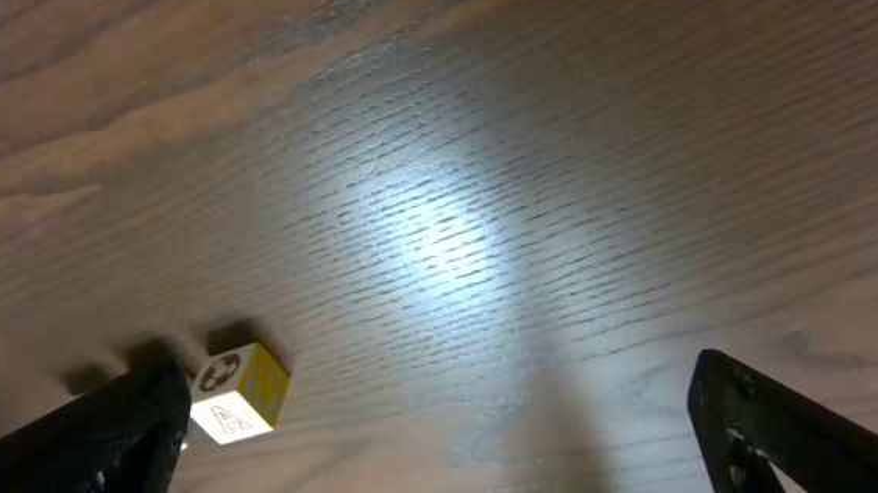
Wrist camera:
Question: Gripper needs to go left or right to reach the block at (240, 383)? Tell me briefly.
Answer: The block at (240, 383) lies to the gripper's left.

